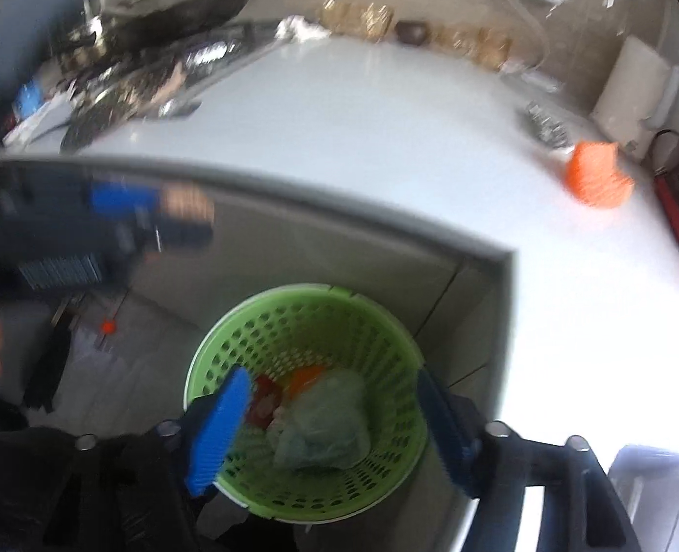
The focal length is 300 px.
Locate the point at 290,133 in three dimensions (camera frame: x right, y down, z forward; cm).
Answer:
(-4.7, -14.0, 27.1)

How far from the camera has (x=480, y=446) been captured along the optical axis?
68 mm

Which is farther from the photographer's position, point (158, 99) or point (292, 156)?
point (158, 99)

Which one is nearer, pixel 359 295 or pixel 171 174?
pixel 171 174

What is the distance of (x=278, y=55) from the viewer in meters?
0.435

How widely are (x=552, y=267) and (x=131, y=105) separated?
22.09 inches

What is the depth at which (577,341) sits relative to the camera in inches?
6.37

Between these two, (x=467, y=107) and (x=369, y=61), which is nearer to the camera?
(x=467, y=107)

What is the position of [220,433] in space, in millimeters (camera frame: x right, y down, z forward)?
(-38, 50, 81)

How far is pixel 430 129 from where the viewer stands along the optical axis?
285 millimetres

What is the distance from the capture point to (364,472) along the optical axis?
0.337m

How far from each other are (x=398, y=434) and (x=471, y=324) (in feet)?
0.536

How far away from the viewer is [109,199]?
0.121 meters

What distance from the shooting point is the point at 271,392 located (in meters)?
0.498

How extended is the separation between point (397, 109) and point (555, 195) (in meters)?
0.197

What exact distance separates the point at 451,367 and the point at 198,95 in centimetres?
48.8

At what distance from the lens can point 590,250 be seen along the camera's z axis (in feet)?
0.681
